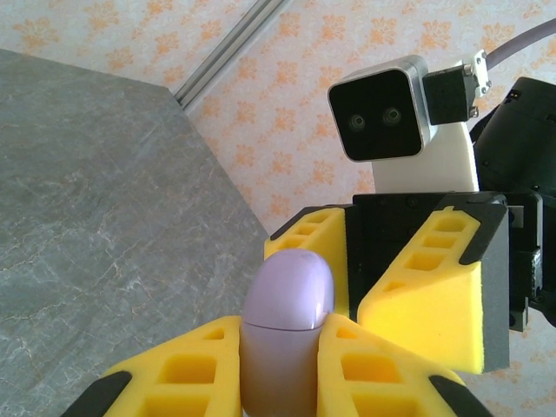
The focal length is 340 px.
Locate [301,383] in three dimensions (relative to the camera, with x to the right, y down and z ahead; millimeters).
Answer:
(6, 39, 76)

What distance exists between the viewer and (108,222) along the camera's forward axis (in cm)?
42.5

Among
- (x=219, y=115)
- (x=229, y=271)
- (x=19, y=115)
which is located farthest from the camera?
(x=219, y=115)

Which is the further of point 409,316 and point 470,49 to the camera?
point 470,49

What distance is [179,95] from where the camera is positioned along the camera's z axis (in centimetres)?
79.3

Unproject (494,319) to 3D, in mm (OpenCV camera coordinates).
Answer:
(71, 35, 109)

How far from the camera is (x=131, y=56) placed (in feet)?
2.031

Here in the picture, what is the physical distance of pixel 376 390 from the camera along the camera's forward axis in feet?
0.189

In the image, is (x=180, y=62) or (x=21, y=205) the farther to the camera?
(x=180, y=62)

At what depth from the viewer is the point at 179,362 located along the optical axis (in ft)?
0.230

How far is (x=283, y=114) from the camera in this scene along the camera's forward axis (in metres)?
0.728

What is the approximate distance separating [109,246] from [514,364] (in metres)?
0.710

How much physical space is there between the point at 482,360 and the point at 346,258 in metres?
0.075

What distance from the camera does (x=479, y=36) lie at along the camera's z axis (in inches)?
22.21

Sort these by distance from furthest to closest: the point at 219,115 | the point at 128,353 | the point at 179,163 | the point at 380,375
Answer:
the point at 219,115
the point at 179,163
the point at 128,353
the point at 380,375

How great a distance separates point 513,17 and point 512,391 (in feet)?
2.133

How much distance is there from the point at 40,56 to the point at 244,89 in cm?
38.1

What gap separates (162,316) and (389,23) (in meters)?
0.617

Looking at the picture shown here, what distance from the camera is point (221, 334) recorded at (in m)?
0.081

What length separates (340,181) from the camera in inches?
27.48

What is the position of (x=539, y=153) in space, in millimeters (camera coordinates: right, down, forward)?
(147, -31, 188)

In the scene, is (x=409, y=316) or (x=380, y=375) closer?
(x=380, y=375)
